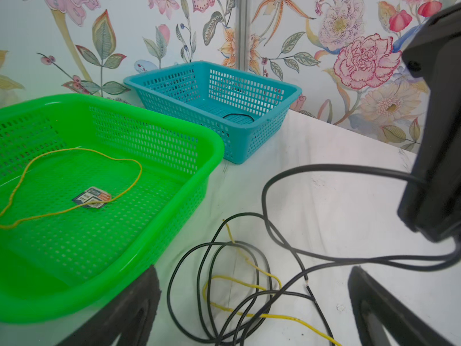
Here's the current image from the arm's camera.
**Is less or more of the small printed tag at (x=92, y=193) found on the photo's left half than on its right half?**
more

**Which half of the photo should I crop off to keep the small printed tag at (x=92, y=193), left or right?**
right

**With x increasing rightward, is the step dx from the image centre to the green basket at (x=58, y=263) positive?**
no

